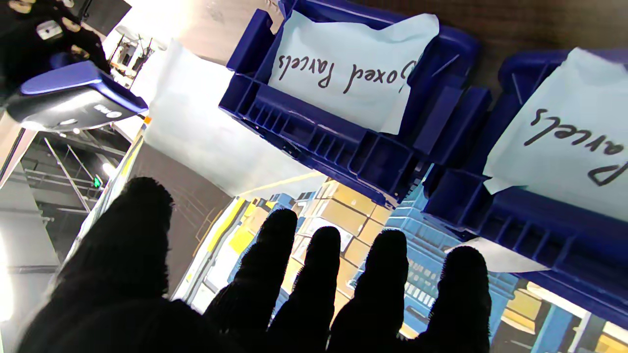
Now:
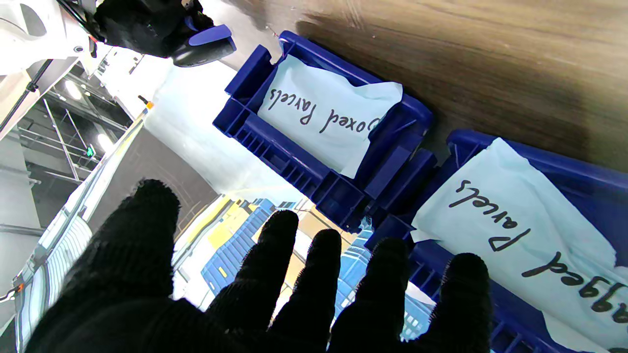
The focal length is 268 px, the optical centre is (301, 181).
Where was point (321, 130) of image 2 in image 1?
[345, 90]
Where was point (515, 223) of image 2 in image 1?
[620, 147]
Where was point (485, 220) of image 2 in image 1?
[577, 152]
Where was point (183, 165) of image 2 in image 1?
[191, 174]
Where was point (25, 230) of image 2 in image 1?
[45, 268]
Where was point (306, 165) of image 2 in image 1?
[336, 132]
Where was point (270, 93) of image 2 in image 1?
[278, 61]
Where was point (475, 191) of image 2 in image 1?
[555, 120]
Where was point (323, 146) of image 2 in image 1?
[352, 106]
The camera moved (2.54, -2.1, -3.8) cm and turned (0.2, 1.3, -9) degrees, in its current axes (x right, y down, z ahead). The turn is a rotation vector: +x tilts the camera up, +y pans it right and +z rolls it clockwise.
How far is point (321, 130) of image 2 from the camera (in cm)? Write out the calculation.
In image 1: (345, 90)
Lens distortion: small
Without the rotation = (345, 90) rotated by (-0.2, -1.3, 9) degrees = (352, 99)
Shift in x = 352 - 321 = 31 px
Pixels from centre = 352 - 301 = 51 px
Depth = (focal length * move right - pixels from centre * move ahead) / shift = (268 * 2.54 - 51 * (-3.8)) / 31 = (680.72 - (-193.8)) / 31 = 874.52 / 31 = 28.2 cm
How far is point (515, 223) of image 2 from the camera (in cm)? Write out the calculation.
In image 1: (620, 147)
Lens distortion: too large to triangulate
Depth by eye ≈ 19.0 cm
